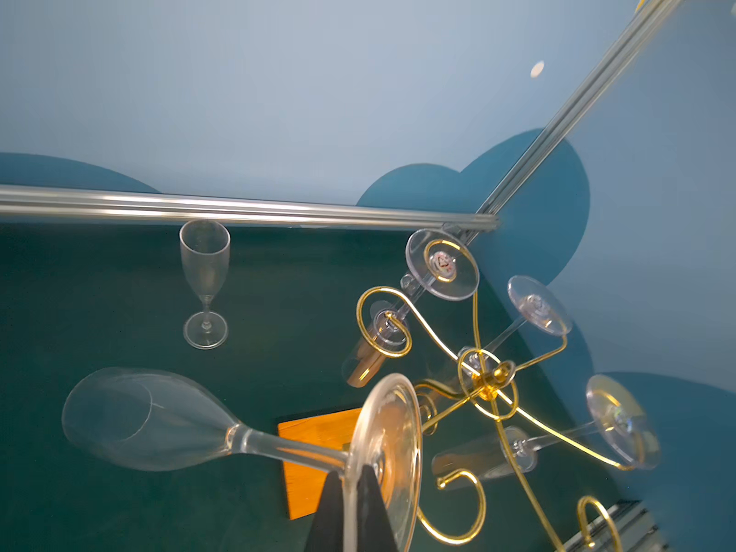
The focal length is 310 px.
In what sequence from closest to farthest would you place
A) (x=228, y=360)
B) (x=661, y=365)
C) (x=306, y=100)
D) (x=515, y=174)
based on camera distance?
(x=228, y=360), (x=306, y=100), (x=661, y=365), (x=515, y=174)

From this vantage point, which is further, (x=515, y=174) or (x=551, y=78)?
(x=515, y=174)

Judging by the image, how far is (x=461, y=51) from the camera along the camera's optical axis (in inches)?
22.20

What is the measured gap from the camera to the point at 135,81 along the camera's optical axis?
1.330 feet

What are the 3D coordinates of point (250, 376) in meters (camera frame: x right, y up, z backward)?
(-0.194, -0.155, -0.480)

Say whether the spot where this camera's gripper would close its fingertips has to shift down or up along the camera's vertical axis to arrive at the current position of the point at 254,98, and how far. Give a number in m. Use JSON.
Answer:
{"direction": "up", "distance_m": 0.306}

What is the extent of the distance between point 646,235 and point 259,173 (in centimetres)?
76.7

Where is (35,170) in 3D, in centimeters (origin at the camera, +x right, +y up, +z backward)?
(-47.9, 14.1, -42.6)

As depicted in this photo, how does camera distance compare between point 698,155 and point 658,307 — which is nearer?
point 698,155

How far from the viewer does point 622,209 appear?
701 millimetres

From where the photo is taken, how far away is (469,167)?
802 mm

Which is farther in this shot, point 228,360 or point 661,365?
point 661,365

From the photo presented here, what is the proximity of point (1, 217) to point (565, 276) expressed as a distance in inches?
42.16

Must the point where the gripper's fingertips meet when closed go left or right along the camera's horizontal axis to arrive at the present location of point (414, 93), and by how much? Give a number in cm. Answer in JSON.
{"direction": "right", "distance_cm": 8.7}

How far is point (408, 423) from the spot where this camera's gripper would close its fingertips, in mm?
47

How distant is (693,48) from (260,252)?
842 millimetres

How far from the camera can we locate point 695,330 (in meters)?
0.61

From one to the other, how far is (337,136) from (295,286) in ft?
0.91

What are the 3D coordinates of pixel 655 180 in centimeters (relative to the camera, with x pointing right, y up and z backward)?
(54.8, 16.8, -65.7)

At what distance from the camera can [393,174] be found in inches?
28.20

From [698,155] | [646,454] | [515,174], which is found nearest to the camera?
[646,454]

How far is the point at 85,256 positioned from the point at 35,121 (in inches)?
7.36

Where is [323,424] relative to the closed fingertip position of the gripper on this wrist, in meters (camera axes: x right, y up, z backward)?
(-0.064, -0.160, -0.376)

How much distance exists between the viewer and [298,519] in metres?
0.39

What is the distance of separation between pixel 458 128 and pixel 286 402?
0.61 m

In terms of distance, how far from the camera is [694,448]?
0.61 m

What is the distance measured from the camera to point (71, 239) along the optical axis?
1.610 ft
